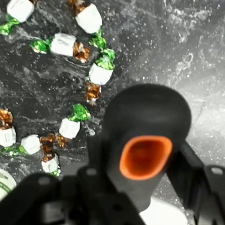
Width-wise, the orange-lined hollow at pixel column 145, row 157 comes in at 2.2 cm.
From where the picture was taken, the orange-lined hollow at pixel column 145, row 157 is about 14.9 cm away.
